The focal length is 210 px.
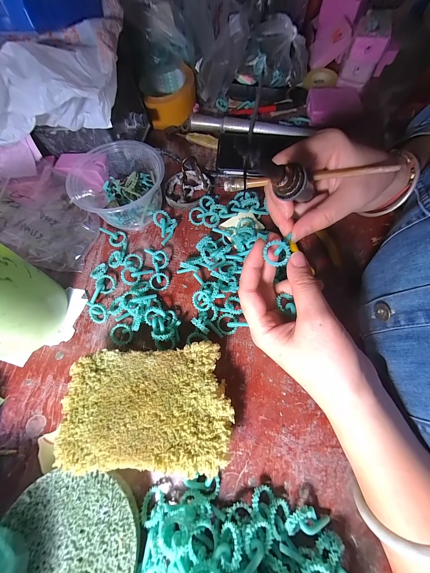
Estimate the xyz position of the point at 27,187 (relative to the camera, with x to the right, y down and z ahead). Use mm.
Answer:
(-259, -137, 293)

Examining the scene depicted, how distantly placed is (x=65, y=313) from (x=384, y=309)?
33.3 cm

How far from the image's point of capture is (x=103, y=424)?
0.17 metres

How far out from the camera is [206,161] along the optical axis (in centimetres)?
34.9

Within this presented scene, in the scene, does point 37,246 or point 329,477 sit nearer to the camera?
point 329,477

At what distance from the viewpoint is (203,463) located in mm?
162

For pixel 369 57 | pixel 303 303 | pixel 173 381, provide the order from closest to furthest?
pixel 303 303, pixel 173 381, pixel 369 57

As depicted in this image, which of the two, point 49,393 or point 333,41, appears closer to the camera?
point 49,393

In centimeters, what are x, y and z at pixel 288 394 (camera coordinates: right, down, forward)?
(7.2, 10.7, 20.9)

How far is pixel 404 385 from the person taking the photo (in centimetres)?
15.8

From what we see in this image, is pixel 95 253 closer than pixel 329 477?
No

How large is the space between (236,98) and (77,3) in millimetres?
250

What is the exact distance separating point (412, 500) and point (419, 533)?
0.057ft

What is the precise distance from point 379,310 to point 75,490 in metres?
0.30

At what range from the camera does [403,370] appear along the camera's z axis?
159 mm

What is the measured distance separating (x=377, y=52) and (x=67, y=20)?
1.419 ft

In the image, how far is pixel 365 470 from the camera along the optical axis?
0.14 meters

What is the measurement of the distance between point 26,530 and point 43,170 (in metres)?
0.38

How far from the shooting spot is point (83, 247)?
280mm

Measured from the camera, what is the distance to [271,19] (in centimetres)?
34.2

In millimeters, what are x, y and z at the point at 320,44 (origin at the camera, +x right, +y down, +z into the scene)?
(205, -469, 411)

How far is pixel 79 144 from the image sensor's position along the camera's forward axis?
0.29 m

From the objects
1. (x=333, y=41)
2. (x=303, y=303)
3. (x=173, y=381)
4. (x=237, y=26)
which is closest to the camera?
(x=303, y=303)
